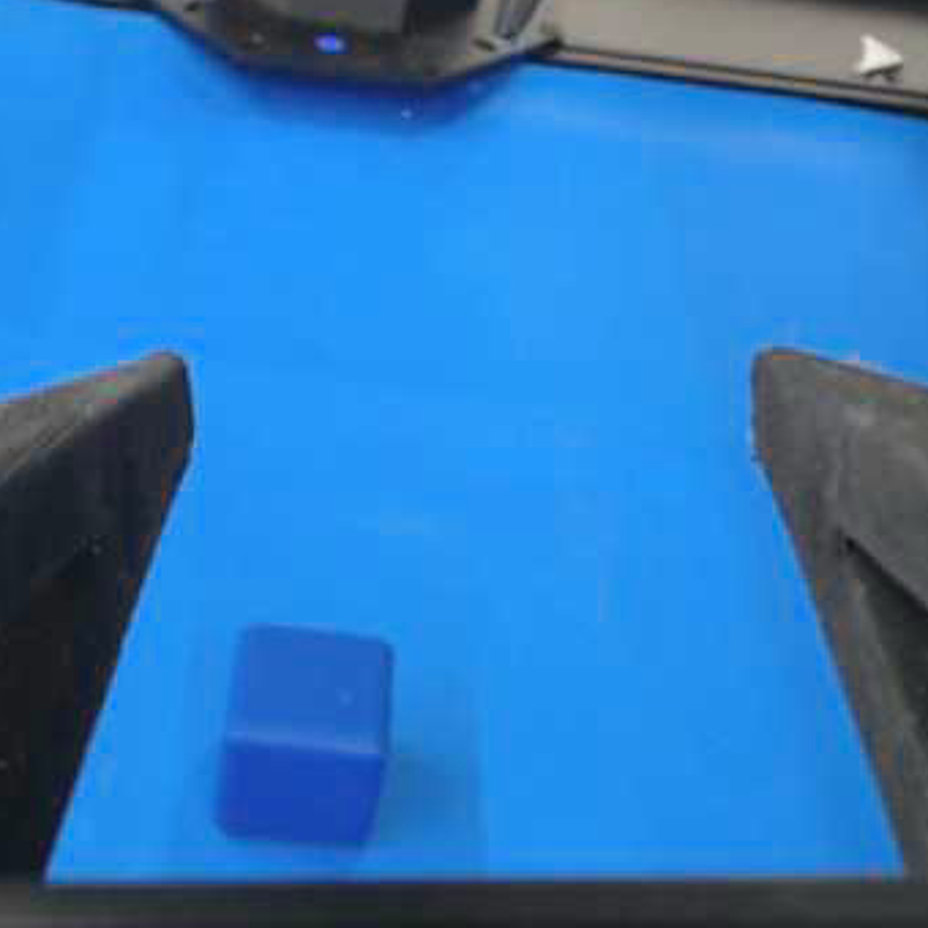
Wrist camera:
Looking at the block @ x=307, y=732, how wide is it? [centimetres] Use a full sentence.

From the image, the width of the block @ x=307, y=732 is estimated at 3.8 centimetres.

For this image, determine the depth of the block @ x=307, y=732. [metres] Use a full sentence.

The range from the camera to the block @ x=307, y=732 is 0.408 metres.

